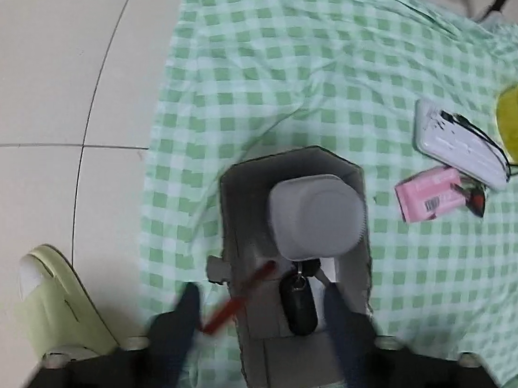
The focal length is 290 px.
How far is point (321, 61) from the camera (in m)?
0.277
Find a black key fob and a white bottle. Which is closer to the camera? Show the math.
Black key fob: pixel (300, 310), depth ≈ 27.0 cm
White bottle: pixel (316, 217), depth ≈ 14.4 cm
Compare the depths: 14.4 < 27.0
Answer: white bottle
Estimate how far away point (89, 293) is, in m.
0.289
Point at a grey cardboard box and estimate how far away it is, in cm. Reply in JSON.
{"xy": [258, 323], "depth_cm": 28.2}
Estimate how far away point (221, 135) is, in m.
0.283
